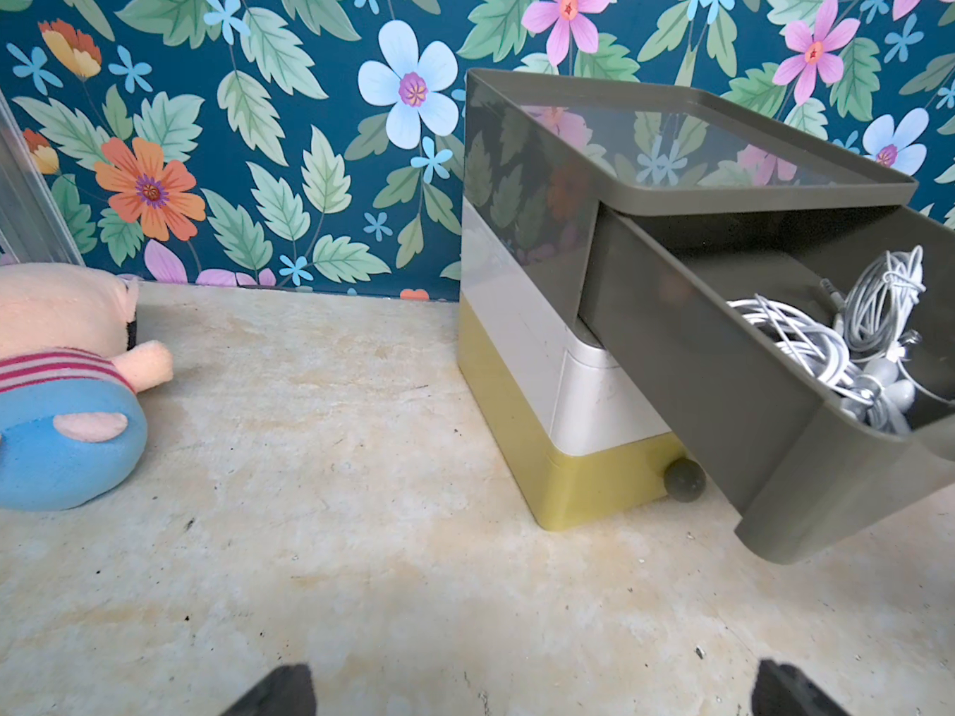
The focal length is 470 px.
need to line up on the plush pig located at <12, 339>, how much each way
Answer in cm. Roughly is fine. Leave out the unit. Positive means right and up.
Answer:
-31, 0
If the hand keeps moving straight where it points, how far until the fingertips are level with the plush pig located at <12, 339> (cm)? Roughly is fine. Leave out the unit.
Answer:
20
